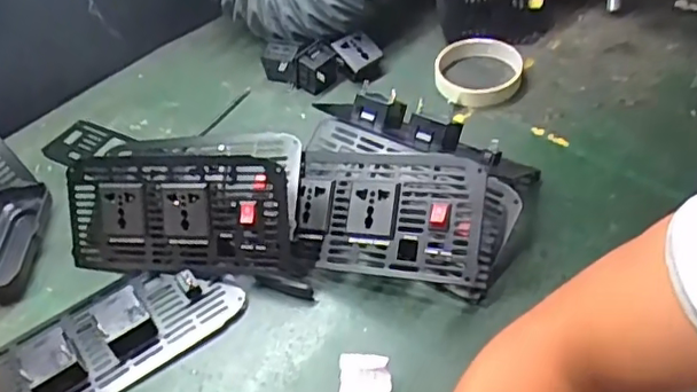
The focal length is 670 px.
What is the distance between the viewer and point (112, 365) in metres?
0.483

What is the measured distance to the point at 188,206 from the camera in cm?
51.4

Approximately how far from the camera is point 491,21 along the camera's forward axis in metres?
0.696

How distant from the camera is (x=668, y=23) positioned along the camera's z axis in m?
0.705

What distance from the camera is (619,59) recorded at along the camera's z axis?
0.666 meters

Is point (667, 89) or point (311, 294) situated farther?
point (667, 89)

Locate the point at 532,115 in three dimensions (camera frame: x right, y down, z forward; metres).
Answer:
(0.170, -0.075, 0.623)

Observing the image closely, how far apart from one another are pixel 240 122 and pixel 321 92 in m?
0.086

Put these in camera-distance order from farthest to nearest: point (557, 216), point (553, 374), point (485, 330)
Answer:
1. point (557, 216)
2. point (485, 330)
3. point (553, 374)

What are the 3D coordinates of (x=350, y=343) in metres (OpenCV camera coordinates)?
(0.001, 0.106, 0.483)

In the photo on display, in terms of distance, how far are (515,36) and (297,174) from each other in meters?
0.315

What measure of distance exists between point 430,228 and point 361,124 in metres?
0.133

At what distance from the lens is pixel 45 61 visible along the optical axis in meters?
0.682

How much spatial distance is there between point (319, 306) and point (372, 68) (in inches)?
11.03

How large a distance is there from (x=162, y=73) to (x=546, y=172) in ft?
1.342

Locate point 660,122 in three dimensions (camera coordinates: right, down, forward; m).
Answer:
(0.283, -0.067, 0.609)

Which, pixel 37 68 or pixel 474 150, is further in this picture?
pixel 37 68

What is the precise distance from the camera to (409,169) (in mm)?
490

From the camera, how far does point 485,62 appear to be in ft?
2.252

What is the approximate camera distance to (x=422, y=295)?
50.4cm

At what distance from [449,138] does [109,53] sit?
0.390 m

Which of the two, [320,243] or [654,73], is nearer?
[320,243]

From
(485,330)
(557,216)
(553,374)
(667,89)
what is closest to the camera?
(553,374)
